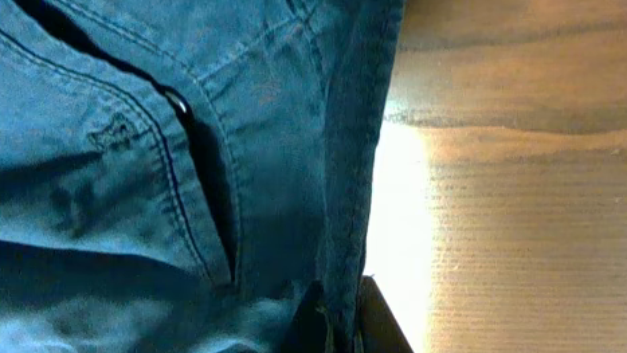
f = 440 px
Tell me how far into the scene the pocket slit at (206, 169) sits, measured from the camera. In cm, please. 17.8
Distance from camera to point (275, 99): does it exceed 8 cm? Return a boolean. true
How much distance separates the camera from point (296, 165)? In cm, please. 16.7
